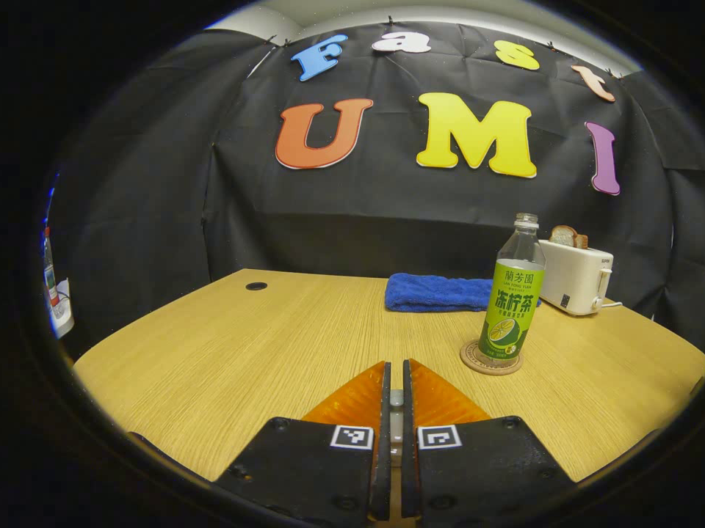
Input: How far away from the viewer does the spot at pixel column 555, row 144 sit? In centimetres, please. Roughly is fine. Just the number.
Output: 40
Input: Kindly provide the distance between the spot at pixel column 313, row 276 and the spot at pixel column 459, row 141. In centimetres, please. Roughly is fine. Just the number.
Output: 57
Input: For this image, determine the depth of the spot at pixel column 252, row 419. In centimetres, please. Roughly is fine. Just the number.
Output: 15
